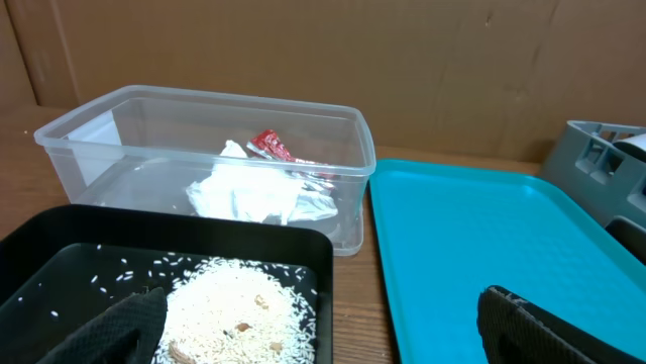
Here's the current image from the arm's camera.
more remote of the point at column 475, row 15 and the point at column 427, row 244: point at column 475, row 15
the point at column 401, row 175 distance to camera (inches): 20.5
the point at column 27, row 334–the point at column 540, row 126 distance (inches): 29.5
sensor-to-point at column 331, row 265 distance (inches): 11.2
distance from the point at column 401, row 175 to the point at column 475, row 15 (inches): 10.9
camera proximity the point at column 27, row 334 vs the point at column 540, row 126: point at column 27, row 334
